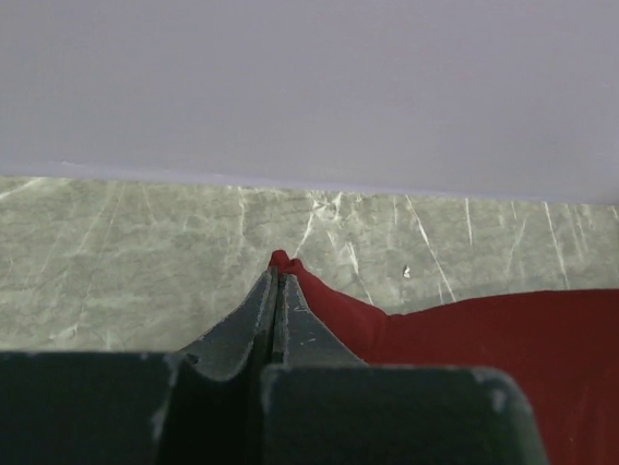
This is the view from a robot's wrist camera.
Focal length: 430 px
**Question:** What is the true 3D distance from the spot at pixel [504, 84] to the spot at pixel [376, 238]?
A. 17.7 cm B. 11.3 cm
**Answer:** A

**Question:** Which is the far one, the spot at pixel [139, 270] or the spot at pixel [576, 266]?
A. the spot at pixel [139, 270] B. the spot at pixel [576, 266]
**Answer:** B

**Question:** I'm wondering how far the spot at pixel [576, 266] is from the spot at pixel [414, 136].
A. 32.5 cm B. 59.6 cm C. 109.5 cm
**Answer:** A

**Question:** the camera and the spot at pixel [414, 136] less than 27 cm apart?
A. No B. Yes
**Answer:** A

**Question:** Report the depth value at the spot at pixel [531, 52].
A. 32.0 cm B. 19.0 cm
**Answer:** A

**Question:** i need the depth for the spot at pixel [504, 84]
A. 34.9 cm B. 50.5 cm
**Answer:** A

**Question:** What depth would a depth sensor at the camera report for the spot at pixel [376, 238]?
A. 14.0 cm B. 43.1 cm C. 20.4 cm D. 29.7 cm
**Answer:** B

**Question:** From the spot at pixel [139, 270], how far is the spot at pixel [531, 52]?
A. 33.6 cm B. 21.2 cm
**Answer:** A

